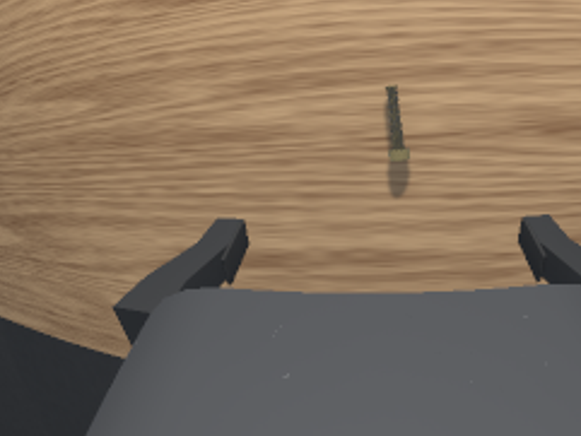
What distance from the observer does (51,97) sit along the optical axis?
326 millimetres

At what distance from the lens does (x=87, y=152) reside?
0.323 meters

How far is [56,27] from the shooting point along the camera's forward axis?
309mm

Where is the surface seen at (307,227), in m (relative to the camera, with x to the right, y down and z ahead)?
(0.011, 0.006, 0.273)

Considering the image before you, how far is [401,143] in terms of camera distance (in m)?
0.231

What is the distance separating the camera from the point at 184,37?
0.268 m

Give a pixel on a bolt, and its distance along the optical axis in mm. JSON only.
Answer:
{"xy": [396, 128], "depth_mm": 229}

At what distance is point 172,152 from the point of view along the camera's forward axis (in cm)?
29.3

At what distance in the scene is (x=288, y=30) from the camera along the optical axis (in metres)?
0.243

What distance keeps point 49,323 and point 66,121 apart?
0.221 m

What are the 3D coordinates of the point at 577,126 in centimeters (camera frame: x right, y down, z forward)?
(16.4, -4.9, 20.1)

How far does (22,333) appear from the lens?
2024mm
